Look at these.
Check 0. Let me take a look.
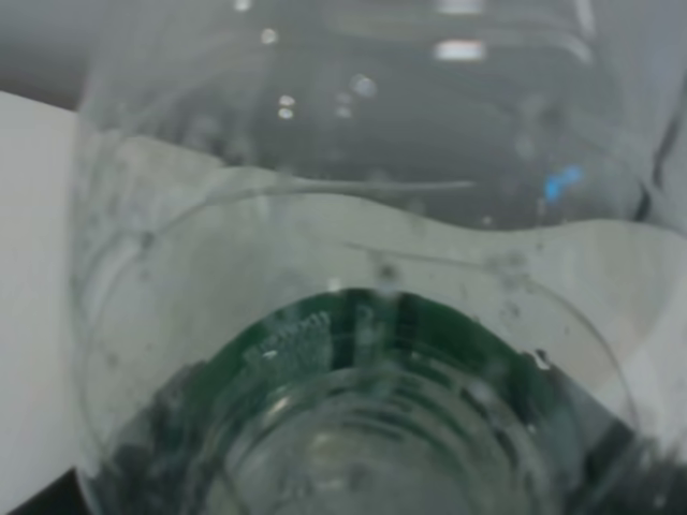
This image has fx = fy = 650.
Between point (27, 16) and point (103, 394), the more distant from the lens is point (27, 16).
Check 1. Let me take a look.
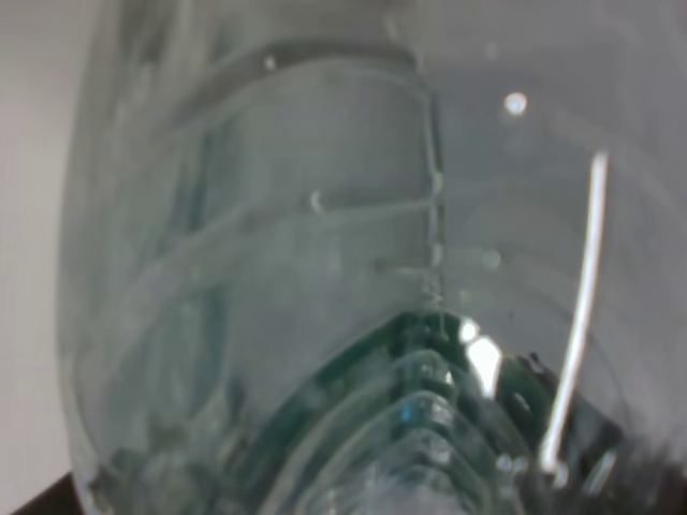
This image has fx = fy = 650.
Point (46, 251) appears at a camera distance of 0.230 meters.
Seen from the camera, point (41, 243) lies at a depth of 0.227 meters.
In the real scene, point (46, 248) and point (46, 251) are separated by 0.001 meters, point to point.
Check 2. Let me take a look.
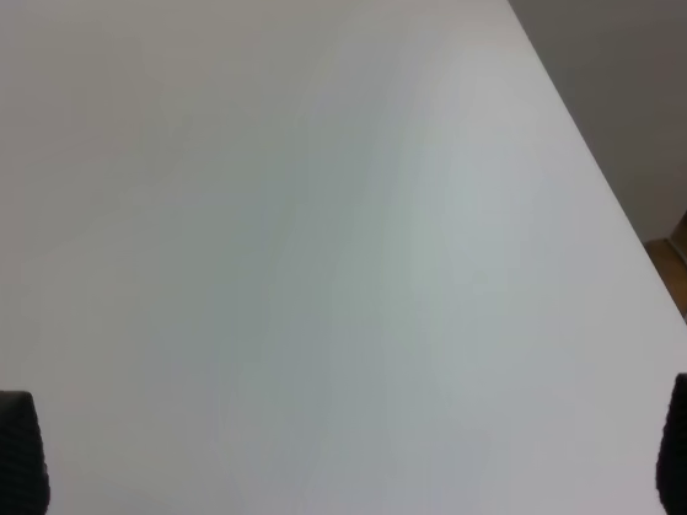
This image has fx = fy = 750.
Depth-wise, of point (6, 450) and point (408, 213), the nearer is point (6, 450).
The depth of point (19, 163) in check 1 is 0.211 meters.
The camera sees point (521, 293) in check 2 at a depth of 0.417 meters.
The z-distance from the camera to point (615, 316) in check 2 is 0.410 meters.
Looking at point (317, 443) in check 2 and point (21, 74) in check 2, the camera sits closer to point (317, 443) in check 2.
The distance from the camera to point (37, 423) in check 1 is 0.236 meters.
